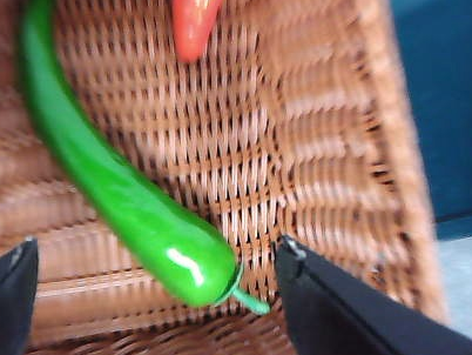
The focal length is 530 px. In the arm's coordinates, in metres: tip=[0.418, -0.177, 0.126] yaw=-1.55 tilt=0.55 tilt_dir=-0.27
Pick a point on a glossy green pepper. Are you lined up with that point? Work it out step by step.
Glossy green pepper: at (115, 182)
Going straight down, the gripper lands at: (122, 248)
Error right in the image ~ -0.004 m
Error up in the image ~ 0.027 m
Image right, in the arm's axes = (cos(yaw), sin(yaw)) = (cos(-1.55), sin(-1.55)) = (0.021, -1.000)
Image up, in the arm's axes = (-sin(yaw), cos(yaw)) = (1.000, 0.021)
Move = error right * image right + error up * image up = -0.004 * (0.021, -1.000) + 0.027 * (1.000, 0.021) = (0.027, 0.005) m
Goal = tip + move = (0.418, -0.177) + (0.027, 0.005) = (0.445, -0.172) m
Distance to move = sqrt(0.027**2 + 0.005**2) = 0.027 m
Lined up (within 0.02 m)? 0.027 >= 0.02, so no
